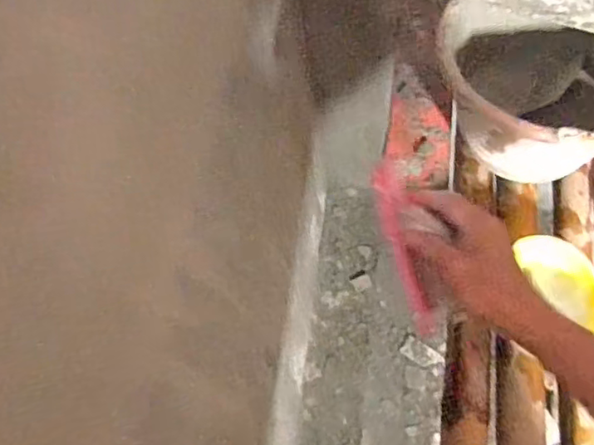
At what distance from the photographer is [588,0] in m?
0.63

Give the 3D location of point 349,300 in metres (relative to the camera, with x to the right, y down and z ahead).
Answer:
(0.185, 0.260, 2.130)

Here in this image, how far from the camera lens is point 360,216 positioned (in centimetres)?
213.1

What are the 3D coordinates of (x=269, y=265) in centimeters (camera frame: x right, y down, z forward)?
(-5.2, 8.9, 139.2)

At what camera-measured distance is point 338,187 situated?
2.15 metres

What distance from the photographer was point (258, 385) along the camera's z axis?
54.90 inches

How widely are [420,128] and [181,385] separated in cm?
50.0

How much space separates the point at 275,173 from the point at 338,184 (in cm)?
85.2

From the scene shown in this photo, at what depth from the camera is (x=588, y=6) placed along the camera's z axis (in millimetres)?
628

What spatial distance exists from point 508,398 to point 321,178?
123.7 cm

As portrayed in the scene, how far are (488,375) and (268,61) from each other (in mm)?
711

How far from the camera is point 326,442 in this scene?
2.02m

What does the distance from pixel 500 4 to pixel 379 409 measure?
163.5cm

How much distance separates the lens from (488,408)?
2.333ft

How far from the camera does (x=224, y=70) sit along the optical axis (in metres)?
1.15

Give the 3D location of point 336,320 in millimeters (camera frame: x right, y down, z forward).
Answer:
(143, 323, 2123)

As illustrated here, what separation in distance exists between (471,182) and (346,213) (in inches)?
53.89
